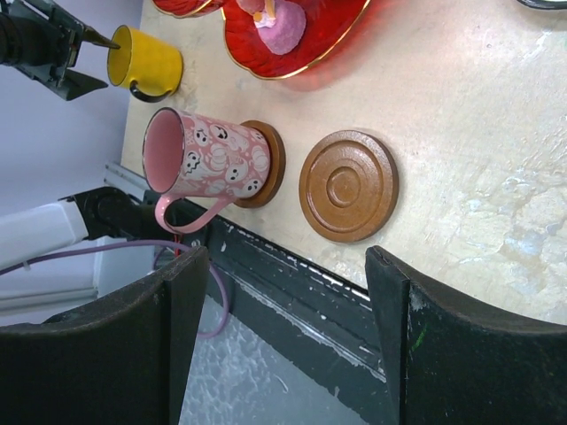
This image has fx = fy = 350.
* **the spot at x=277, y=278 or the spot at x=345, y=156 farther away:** spot at x=277, y=278
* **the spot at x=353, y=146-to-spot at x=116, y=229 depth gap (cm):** 13
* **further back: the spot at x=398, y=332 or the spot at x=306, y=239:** spot at x=306, y=239
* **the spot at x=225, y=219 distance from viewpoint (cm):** 48
